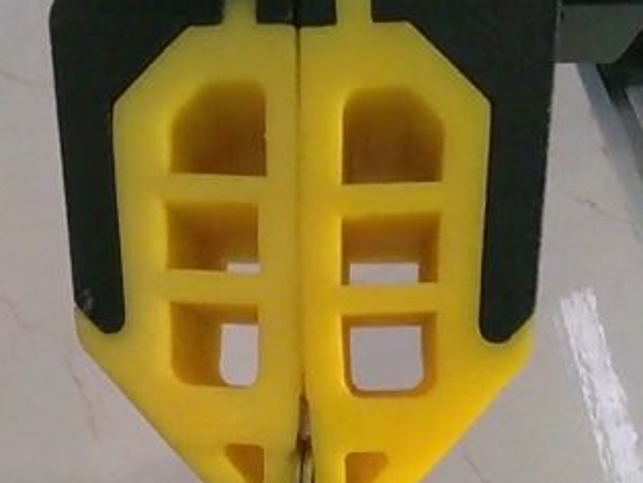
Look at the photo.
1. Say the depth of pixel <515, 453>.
It's roughly 11.1 inches from the lens.
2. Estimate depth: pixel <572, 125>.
It's 13.8 inches away.
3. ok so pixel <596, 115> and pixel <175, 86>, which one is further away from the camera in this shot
Pixel <596, 115> is the farther one.
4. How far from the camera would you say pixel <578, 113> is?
I'd estimate 14.0 inches.
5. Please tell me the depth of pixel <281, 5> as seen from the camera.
The depth is 3.4 inches.
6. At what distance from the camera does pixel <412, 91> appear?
Somewhere near 3.3 inches.
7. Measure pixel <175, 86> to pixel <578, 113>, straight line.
Just about 11.8 inches.
